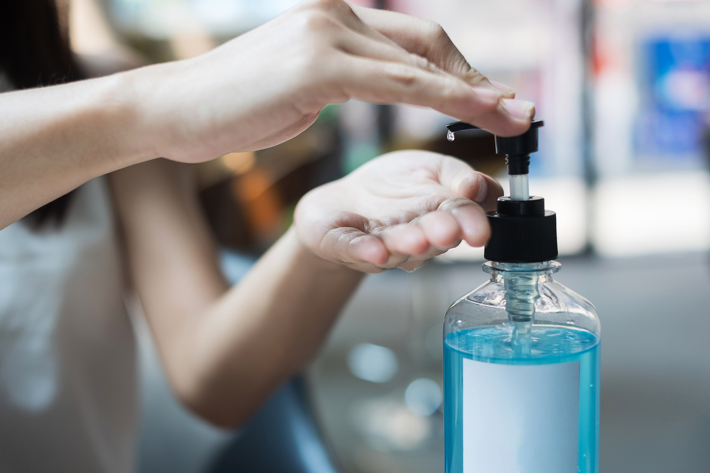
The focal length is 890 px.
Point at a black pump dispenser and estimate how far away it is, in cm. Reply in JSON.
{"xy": [522, 211], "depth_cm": 39.9}
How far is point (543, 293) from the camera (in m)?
0.42
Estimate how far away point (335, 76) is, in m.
0.36
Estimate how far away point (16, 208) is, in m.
0.43
